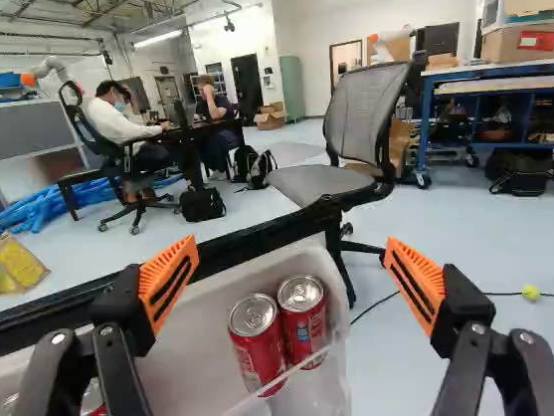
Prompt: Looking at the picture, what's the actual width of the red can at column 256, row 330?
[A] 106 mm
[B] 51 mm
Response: B

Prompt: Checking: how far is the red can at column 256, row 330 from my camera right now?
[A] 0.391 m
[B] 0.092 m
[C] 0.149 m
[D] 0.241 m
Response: D

